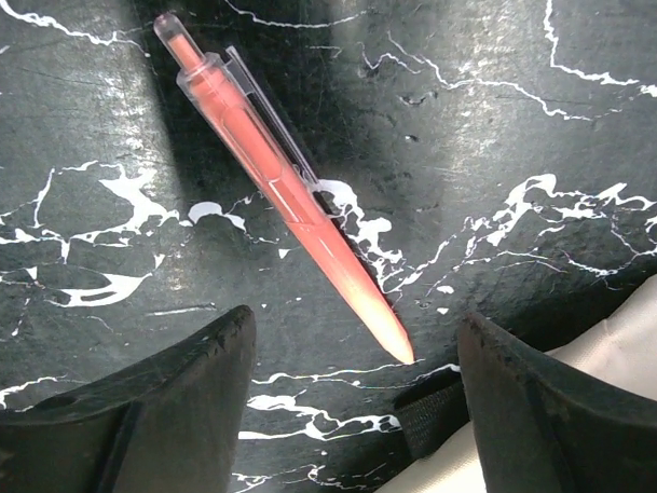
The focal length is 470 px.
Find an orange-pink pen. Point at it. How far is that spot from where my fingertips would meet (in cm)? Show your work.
Where the fingertips would meet: at (354, 319), depth ≈ 14.9 cm
Orange-pink pen: at (216, 81), depth ≈ 10.5 cm
Forward = object depth - fingertip depth = 10.5 - 14.9 = -4.4 cm
Right of the fingertips ≈ -3.1 cm
Down from the fingertips ≈ -5.9 cm
Straight-line distance = sqrt(forward^2 + right^2 + down^2) = sqrt((-4.4)^2 + (-3.1)^2 + (-5.9)^2) = 8.0 cm
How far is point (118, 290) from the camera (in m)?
0.15
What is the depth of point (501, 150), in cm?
14.3
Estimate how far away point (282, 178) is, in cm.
12.1
